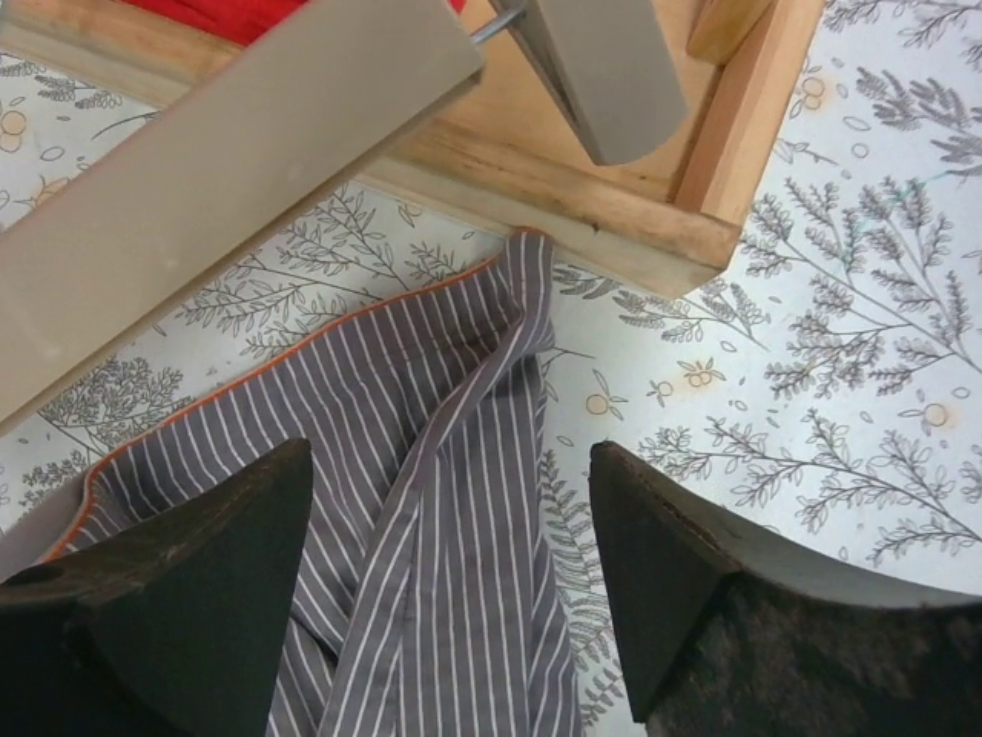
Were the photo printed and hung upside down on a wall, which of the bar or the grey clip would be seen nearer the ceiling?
The bar.
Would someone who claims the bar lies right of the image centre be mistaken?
Yes.
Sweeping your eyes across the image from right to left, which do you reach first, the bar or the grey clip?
The grey clip.
